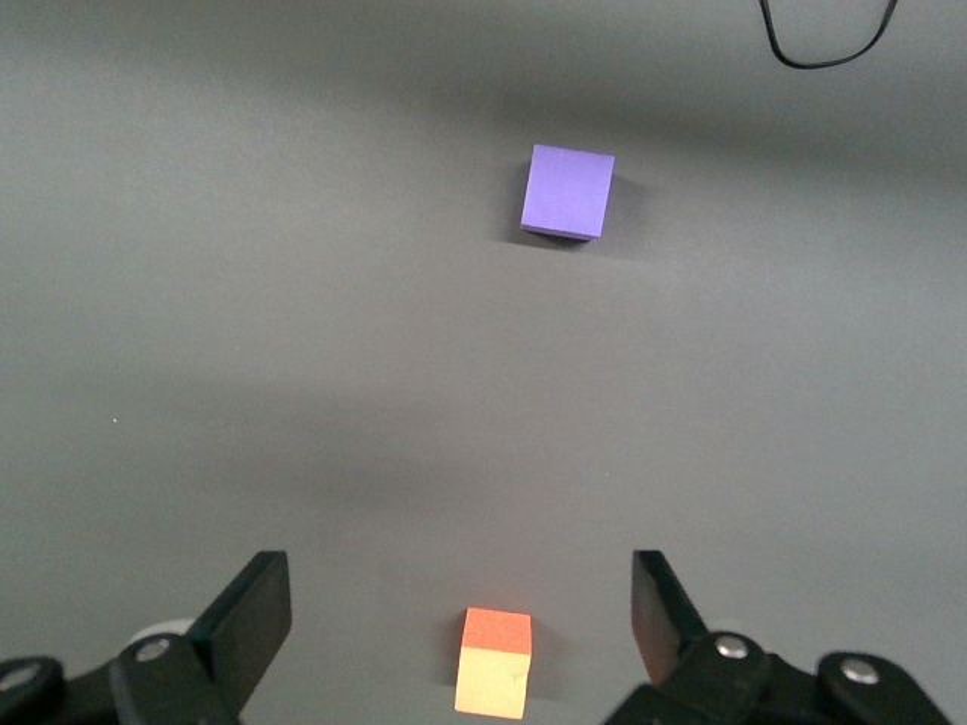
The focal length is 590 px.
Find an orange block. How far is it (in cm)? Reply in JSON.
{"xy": [494, 648], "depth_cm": 50.0}
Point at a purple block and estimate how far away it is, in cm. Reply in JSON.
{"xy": [568, 182], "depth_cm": 43.4}
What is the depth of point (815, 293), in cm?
49.5
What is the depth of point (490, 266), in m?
0.508
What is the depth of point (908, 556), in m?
0.523
